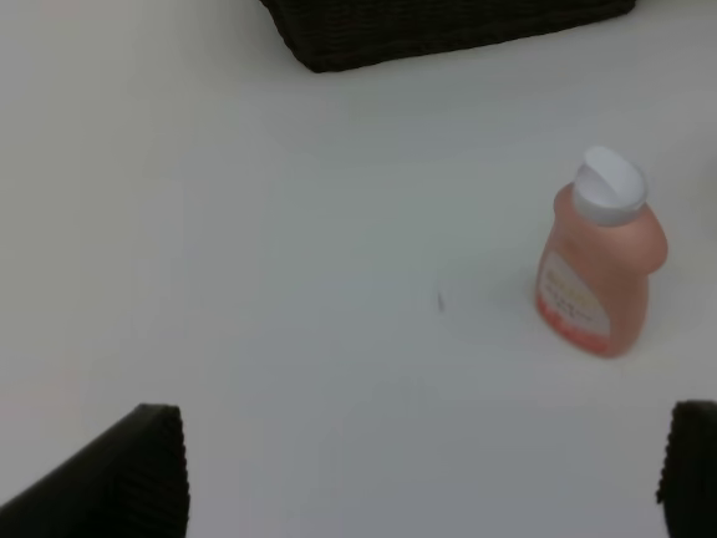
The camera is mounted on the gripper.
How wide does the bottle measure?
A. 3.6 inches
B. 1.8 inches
B
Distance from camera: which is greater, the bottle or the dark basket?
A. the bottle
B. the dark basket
B
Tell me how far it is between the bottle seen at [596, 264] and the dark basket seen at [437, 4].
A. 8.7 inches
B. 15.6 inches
A
